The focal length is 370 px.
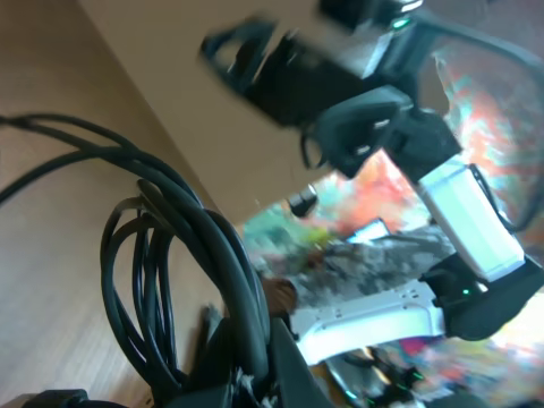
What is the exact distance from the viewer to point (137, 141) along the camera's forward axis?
0.73 m

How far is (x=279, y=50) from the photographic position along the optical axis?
300 millimetres

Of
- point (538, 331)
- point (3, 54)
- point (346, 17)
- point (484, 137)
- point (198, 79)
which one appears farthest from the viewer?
point (538, 331)

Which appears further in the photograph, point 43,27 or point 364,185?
point 364,185

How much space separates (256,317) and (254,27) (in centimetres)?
24.9

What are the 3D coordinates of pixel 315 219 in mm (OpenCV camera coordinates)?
(313, 111, 2692)

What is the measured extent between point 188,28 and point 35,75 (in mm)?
392

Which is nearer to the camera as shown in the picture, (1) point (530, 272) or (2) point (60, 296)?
(2) point (60, 296)

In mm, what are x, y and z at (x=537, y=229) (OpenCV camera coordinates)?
(1914, 184, 2717)

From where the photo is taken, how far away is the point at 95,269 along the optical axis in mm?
452

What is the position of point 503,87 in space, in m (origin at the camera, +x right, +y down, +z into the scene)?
(1.466, -0.736, 2.379)

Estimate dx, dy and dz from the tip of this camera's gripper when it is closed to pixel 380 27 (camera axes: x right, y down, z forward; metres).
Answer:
(0.084, -0.162, 0.174)

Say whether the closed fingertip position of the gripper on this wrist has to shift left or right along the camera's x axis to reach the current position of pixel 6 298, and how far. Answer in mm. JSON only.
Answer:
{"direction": "left", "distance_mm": 239}

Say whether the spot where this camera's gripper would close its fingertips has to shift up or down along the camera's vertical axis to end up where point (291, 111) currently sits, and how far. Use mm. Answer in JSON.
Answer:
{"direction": "up", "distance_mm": 108}

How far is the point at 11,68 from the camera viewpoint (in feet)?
1.57

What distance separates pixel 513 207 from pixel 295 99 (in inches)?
114.69

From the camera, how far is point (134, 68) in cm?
84.8

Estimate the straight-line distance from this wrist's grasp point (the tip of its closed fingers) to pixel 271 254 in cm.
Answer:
272.8

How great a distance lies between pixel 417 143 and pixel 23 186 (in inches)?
16.84

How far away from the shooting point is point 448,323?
1.536 feet

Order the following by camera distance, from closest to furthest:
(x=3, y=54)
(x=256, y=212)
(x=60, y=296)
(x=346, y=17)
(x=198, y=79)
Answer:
1. (x=346, y=17)
2. (x=60, y=296)
3. (x=3, y=54)
4. (x=198, y=79)
5. (x=256, y=212)

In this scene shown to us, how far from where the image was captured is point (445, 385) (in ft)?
10.71

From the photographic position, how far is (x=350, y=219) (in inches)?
105.75

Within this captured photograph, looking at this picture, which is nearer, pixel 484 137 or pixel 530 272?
pixel 530 272

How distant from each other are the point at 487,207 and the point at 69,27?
771 millimetres

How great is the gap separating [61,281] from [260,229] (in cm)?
236.1

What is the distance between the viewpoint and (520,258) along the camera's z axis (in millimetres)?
428
